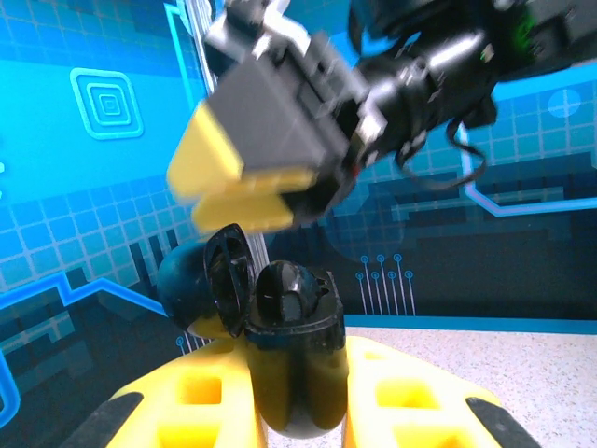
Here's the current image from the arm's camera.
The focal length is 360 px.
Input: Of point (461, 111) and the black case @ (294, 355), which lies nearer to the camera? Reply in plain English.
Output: The black case @ (294, 355) is closer.
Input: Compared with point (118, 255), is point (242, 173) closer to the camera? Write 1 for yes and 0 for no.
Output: 1
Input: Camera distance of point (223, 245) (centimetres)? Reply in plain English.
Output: Point (223, 245) sits about 8.0 cm away.
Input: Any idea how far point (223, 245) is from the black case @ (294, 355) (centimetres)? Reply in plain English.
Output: I'd say 2.9 cm.
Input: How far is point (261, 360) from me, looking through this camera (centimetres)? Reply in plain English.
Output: I'd say 6.5 cm.
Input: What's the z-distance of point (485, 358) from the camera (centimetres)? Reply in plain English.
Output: That's 59.1 cm.
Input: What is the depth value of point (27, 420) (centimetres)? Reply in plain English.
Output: 46.6 cm, roughly.
